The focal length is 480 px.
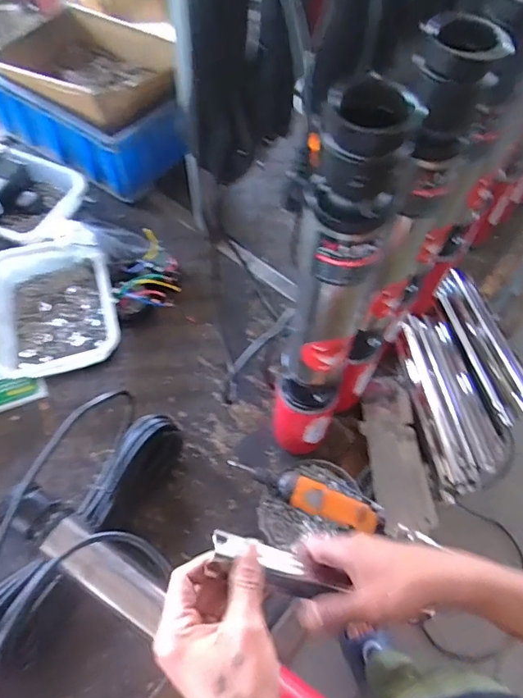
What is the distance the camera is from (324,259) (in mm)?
352

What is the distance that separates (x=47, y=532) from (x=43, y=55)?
103.7cm

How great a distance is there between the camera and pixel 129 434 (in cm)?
68.1

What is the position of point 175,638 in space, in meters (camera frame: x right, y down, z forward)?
(-0.060, 0.200, 0.328)

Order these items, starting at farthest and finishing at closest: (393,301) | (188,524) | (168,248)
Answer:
(168,248) > (188,524) > (393,301)

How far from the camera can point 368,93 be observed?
0.966ft

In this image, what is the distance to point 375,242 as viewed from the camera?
0.337 meters

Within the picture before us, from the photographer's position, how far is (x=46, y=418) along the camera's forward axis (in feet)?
2.453

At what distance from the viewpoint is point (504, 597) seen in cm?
37.1

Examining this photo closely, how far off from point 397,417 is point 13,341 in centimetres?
62.3

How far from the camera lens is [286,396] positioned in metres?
0.585

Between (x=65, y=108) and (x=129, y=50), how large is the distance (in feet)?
1.022

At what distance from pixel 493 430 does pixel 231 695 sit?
1.940 ft

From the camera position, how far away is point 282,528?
645 millimetres

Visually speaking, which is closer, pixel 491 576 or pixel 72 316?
pixel 491 576

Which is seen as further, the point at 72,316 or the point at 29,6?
the point at 29,6

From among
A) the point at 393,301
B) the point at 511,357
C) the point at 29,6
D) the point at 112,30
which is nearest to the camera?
the point at 393,301

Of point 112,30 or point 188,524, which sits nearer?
point 188,524

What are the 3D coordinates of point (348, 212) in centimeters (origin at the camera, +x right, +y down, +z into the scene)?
(5.8, -9.1, 31.6)

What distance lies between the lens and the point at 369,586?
38.2 cm

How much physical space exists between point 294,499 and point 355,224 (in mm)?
417

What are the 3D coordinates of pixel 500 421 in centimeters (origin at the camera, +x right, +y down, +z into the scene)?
(37.4, 11.3, 74.2)

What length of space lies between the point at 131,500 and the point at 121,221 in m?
0.542
